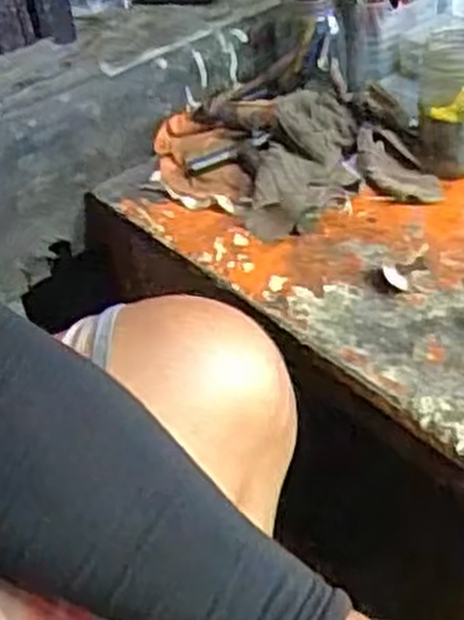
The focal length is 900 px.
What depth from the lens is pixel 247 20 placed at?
32.45 inches

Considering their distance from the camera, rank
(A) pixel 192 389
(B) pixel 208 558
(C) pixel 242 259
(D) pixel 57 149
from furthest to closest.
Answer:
(D) pixel 57 149, (C) pixel 242 259, (A) pixel 192 389, (B) pixel 208 558

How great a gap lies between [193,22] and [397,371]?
1.369 ft

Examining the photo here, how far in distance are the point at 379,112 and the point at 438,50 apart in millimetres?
91

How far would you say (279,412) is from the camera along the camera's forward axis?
0.54 metres

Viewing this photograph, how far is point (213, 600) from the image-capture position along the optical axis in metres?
0.41

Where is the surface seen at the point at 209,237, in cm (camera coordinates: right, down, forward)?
(-1.7, -5.6, 69.7)

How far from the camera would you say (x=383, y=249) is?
0.66 m

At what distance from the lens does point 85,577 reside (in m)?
0.42

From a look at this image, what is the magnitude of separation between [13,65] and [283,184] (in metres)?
0.24

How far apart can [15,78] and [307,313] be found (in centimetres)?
30.7

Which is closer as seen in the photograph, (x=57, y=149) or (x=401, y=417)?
(x=401, y=417)

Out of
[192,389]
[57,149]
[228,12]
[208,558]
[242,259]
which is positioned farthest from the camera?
[228,12]

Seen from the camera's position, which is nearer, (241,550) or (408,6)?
(241,550)

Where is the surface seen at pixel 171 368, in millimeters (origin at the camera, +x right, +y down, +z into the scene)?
(-33, 32, 512)

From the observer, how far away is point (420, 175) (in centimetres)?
71.3

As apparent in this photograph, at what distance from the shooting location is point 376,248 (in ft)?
2.18

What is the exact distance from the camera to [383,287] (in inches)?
25.01

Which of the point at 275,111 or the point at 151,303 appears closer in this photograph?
the point at 151,303

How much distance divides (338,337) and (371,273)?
0.07 metres

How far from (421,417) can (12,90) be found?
1.344ft

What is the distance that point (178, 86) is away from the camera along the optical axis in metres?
0.79

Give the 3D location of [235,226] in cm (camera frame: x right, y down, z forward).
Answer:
(0.3, -6.5, 70.0)
